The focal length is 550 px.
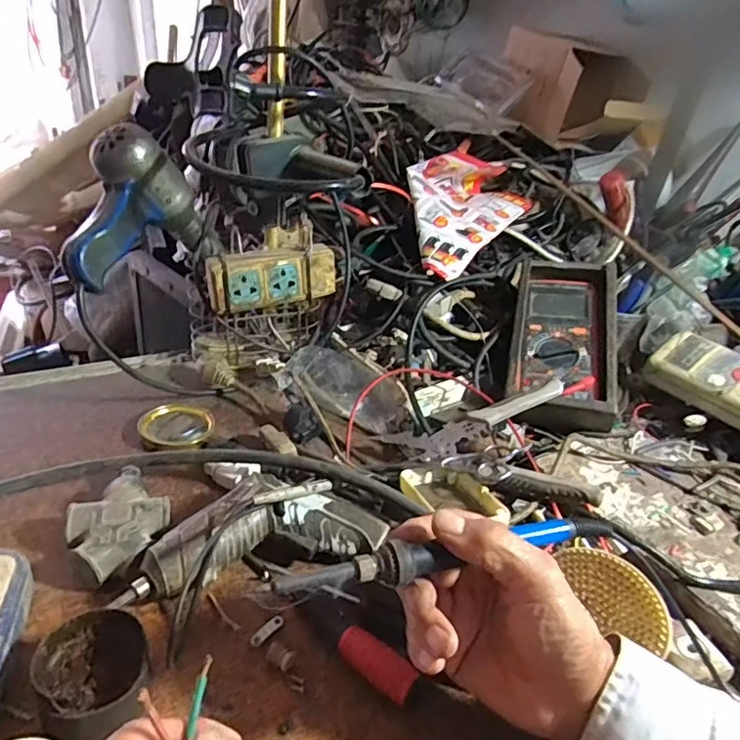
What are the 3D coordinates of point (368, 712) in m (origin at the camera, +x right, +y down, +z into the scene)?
(-0.001, 0.210, 0.340)

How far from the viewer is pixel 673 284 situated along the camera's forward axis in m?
0.68

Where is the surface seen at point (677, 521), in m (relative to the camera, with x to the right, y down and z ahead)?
(0.266, 0.131, 0.479)

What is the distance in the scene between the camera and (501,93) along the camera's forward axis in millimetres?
1071

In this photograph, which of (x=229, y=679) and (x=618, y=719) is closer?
(x=618, y=719)

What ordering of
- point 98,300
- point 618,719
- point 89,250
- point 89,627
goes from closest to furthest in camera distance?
1. point 618,719
2. point 89,627
3. point 89,250
4. point 98,300

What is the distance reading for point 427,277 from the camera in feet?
2.17

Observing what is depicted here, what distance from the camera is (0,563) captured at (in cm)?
35.1

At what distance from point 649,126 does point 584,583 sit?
84.5 cm

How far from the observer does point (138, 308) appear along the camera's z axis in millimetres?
1142

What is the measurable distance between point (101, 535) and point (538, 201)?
2.625ft

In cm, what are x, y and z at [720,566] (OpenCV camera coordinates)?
(28.0, 15.7, 44.2)

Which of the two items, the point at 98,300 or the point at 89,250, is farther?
the point at 98,300

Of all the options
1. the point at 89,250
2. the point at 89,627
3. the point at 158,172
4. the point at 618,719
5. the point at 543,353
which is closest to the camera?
the point at 618,719

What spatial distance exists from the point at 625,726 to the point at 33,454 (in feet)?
1.58

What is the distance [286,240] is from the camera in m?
0.64

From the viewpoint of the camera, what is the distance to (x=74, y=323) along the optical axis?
1.72 meters

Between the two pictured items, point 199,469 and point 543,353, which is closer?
point 199,469

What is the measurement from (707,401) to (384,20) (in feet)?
3.88

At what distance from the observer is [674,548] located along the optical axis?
1.469 ft

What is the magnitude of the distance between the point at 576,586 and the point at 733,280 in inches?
23.73

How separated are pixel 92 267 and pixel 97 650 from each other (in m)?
0.29

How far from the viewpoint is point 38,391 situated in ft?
1.85
